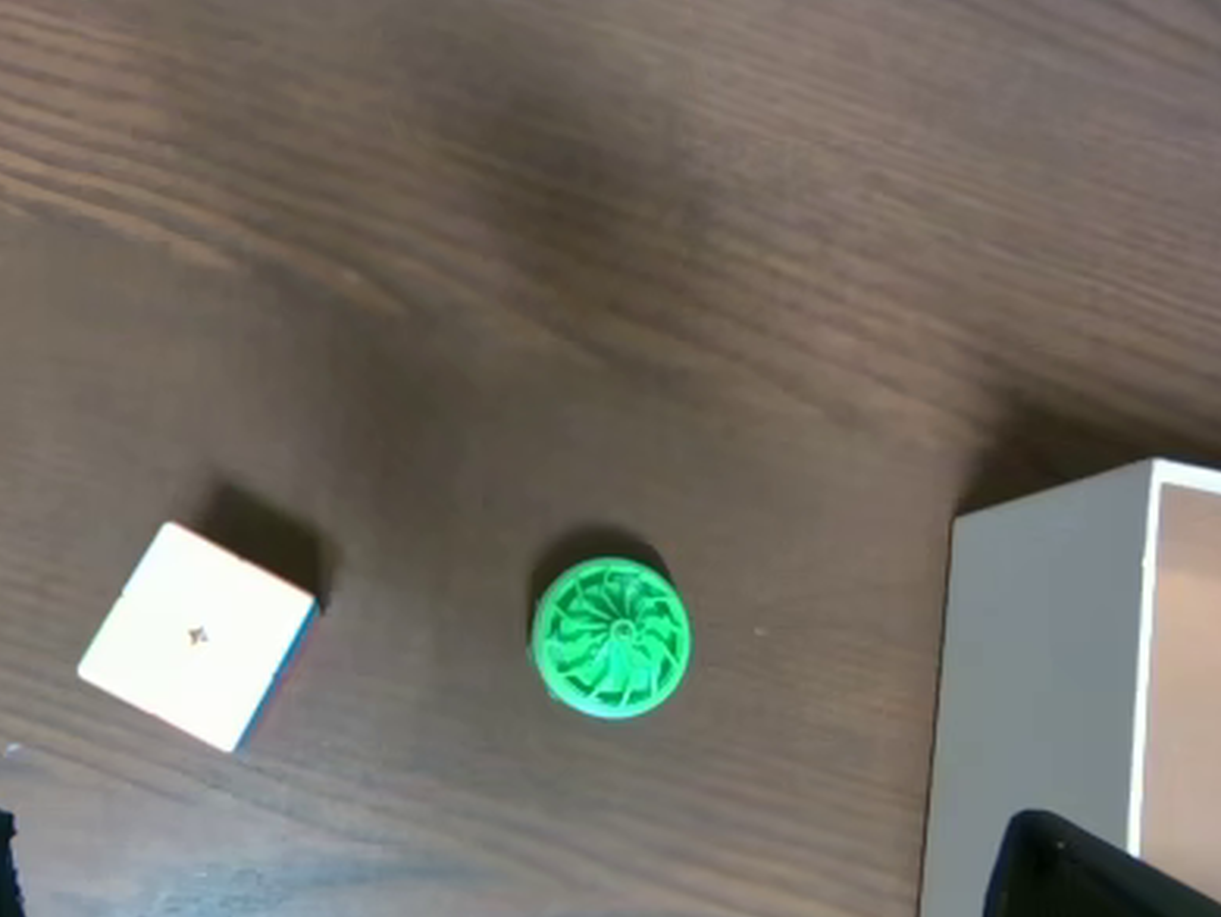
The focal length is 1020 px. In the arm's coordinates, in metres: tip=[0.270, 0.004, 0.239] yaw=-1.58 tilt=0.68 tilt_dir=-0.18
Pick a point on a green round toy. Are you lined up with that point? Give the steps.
Green round toy: pixel (612, 627)
Spot straight below the gripper: (379, 761)
Error right in the image ~ 0.073 m
Error up in the image ~ 0.044 m
Image right, in the arm's axes = (cos(yaw), sin(yaw)) = (cos(-1.58), sin(-1.58)) = (-0.009, -1.000)
Image up, in the arm's axes = (-sin(yaw), cos(yaw)) = (1.000, -0.009)
Move = error right * image right + error up * image up = 0.073 * (-0.009, -1.000) + 0.044 * (1.000, -0.009) = (0.043, -0.073) m
Goal = tip + move = (0.270, 0.004) + (0.043, -0.073) = (0.313, -0.069) m
Length of the move = sqrt(0.043**2 + (-0.073)**2) = 0.085 m
Lined up (within 0.02 m)? 0.085 >= 0.02, so no
